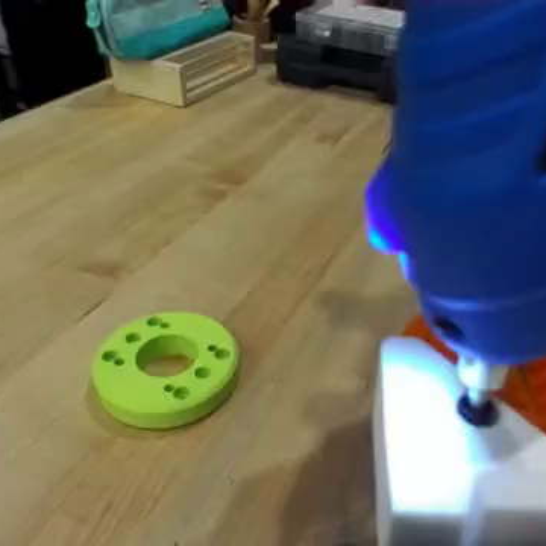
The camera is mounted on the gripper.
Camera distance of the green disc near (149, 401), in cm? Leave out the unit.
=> 32.4
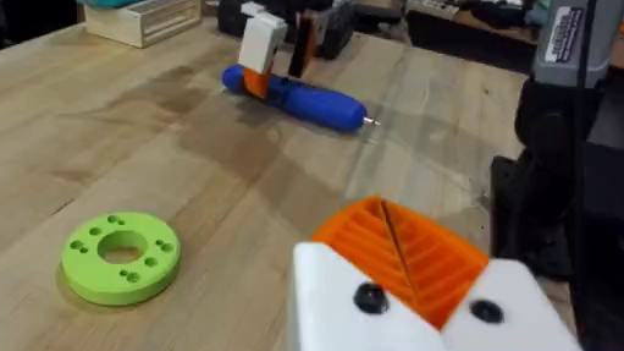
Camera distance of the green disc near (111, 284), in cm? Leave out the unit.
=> 32.2
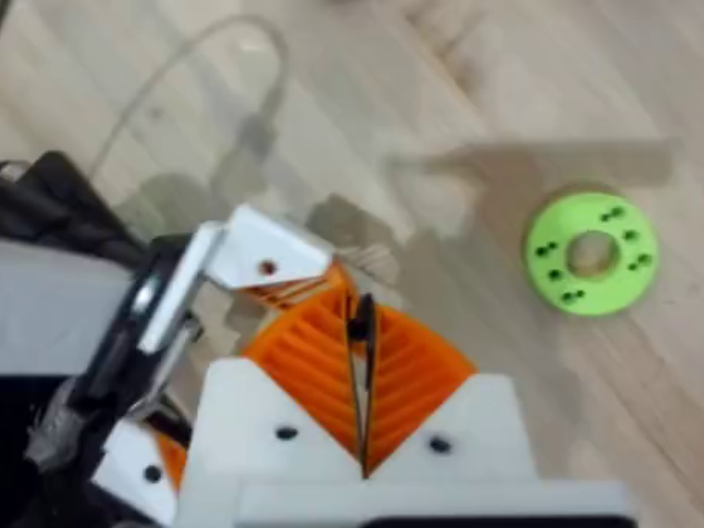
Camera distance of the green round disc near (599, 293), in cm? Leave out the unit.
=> 40.1
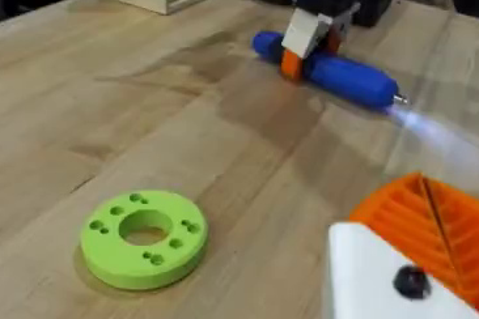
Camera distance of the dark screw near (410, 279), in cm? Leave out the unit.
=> 10.9
